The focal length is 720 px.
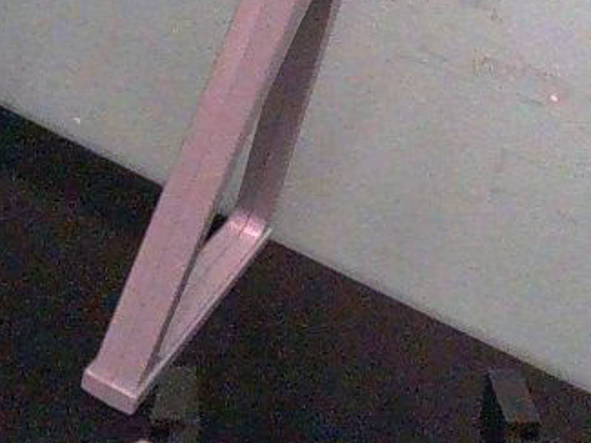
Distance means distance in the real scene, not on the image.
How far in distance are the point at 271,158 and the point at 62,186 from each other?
0.421 ft

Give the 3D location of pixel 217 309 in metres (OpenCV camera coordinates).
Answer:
(-0.041, 0.046, 0.382)

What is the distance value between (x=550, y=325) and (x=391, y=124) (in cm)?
15.6

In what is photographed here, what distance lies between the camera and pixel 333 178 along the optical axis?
433 millimetres

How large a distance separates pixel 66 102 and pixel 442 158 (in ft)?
0.81

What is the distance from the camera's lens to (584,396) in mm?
431

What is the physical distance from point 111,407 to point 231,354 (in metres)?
0.07

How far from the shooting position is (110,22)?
0.43m

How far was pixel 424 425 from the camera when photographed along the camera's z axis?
0.37m

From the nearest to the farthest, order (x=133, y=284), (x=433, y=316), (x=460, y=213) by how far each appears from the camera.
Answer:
1. (x=133, y=284)
2. (x=460, y=213)
3. (x=433, y=316)

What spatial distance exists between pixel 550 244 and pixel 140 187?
24.9 cm

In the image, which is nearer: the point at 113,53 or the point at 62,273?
the point at 62,273

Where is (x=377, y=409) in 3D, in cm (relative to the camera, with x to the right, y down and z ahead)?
(4.1, 9.3, 36.4)

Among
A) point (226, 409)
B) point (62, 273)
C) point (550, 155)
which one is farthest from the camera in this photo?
point (550, 155)

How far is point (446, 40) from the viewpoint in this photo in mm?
381

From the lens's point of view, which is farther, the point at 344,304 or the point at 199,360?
the point at 344,304

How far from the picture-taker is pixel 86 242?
15.30 inches

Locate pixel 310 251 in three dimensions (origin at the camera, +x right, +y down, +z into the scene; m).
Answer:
(0.009, 0.018, 0.457)

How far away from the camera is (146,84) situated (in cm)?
44.6

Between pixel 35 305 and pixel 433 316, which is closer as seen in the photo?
pixel 35 305

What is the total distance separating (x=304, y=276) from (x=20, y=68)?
232mm

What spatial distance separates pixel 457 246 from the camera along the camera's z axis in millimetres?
429

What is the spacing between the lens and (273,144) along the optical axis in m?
0.38
